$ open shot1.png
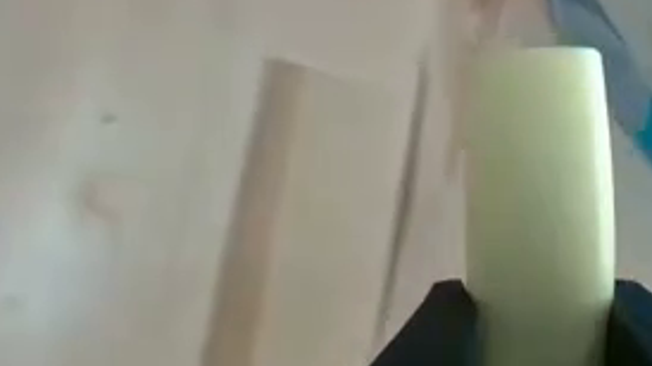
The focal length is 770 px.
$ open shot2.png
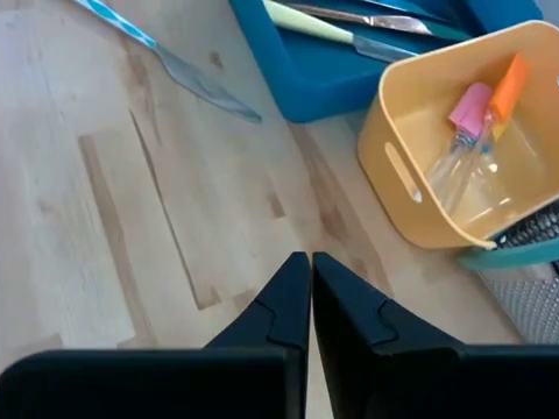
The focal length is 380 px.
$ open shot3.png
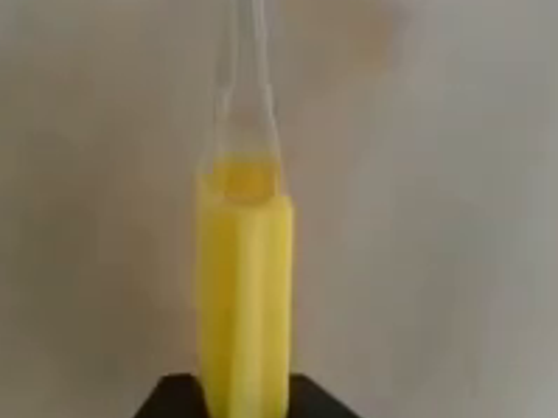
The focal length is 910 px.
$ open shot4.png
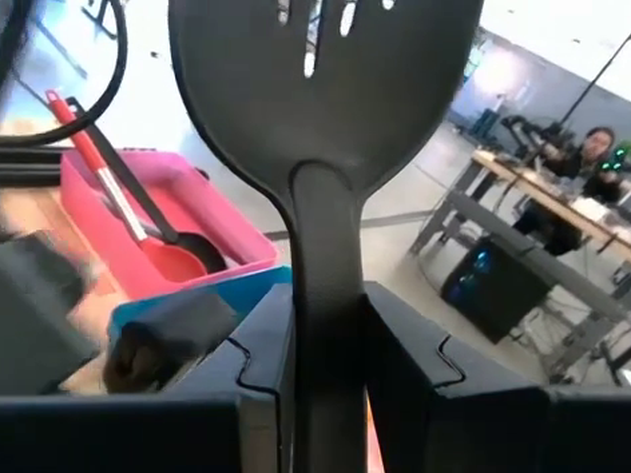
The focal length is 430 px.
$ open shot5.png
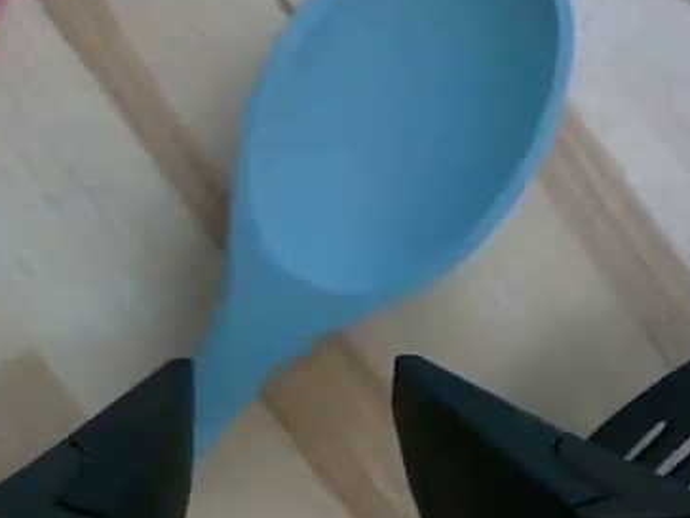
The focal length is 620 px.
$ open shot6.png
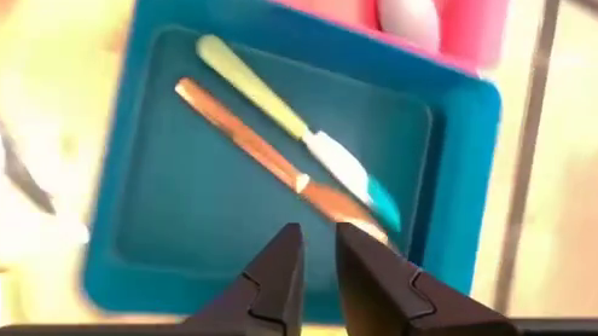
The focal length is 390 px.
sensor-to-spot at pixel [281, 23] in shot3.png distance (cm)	11.5
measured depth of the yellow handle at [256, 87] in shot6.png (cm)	28.8
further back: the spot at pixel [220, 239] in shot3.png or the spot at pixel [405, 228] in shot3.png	spot at pixel [405, 228] in shot3.png
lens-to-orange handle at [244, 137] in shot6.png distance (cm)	28.7
